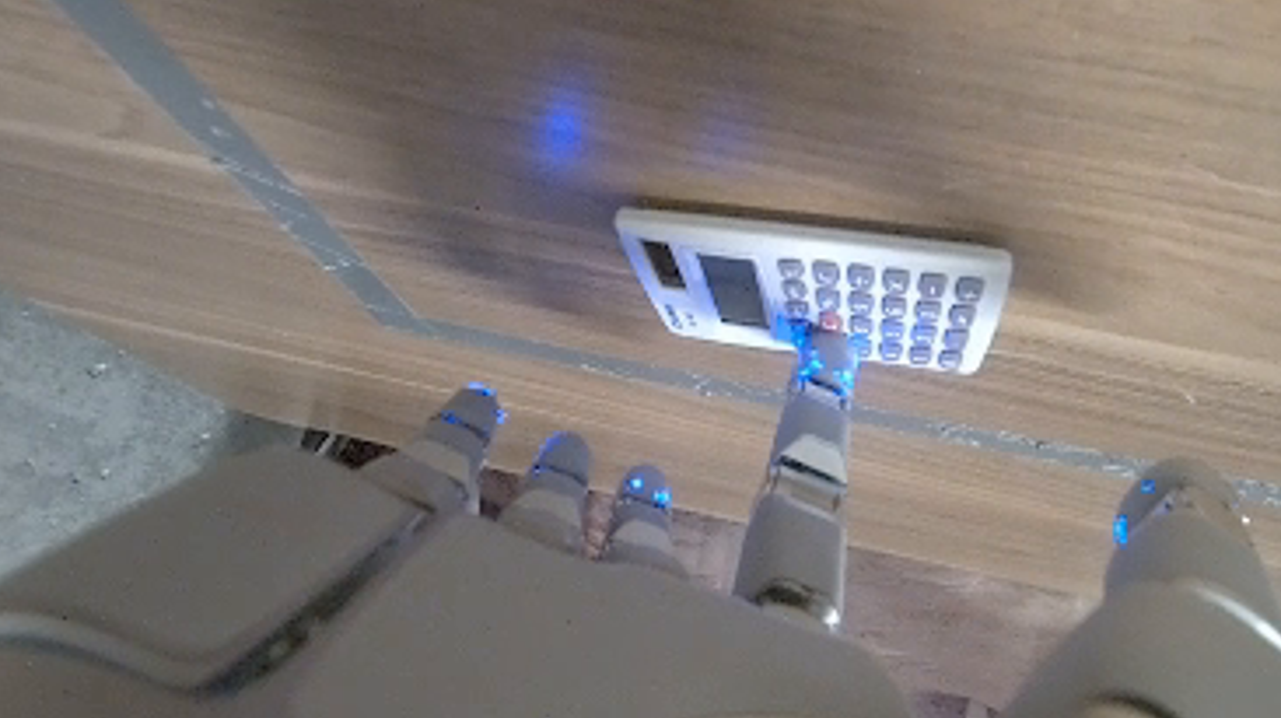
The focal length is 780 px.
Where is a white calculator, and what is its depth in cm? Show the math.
Location: (747, 278)
Opposite edges: (635, 268), (1000, 313)
Size in pixels = √((1000 − 635)² + (313 − 268)²) = 368 px
Actual size ≈ 8.4 cm
Depth = focal length × actual size / size in pixels = 780 × 8.4 / 368 = 17.8 cm
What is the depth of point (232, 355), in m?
0.39
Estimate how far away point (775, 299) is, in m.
0.19
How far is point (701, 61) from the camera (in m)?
0.13
